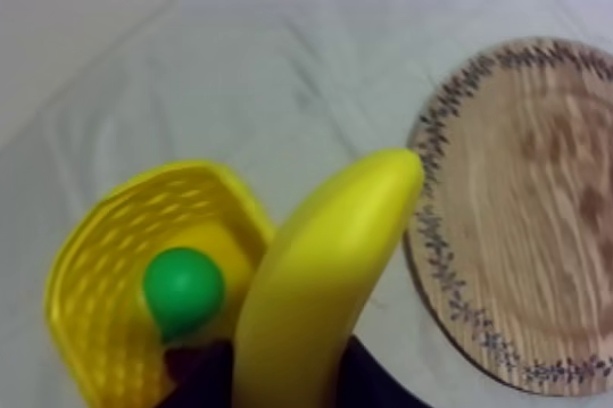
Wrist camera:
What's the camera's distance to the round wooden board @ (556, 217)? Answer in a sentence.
The distance between the camera and the round wooden board @ (556, 217) comes out to 0.319 m.

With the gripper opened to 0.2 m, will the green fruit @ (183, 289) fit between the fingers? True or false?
True.

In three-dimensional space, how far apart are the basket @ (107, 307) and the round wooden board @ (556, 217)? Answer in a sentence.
A string stretched from the basket @ (107, 307) to the round wooden board @ (556, 217) would measure 0.383 m.

